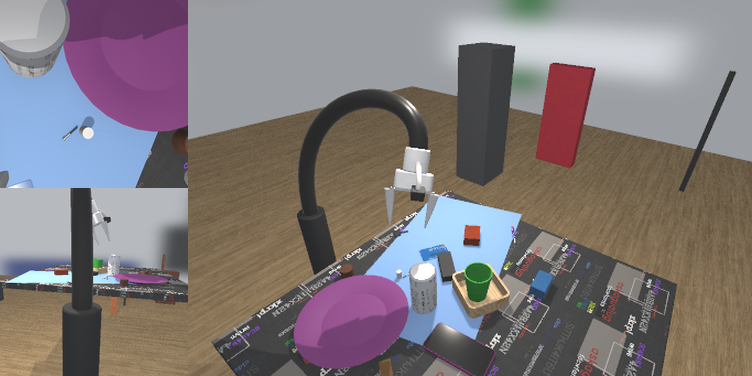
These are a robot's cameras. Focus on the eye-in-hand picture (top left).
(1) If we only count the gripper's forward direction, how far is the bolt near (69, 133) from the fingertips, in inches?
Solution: Still 6.3in.
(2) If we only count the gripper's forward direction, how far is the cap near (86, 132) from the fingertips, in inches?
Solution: Still 5.8in.
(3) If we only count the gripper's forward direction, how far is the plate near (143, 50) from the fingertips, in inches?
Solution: Still 8.8in.
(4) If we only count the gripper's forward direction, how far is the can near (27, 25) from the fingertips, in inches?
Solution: Still 3.2in.
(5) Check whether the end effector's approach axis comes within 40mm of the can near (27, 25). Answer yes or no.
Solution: no
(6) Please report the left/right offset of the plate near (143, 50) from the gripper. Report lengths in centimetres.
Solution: 8.8cm to the right.
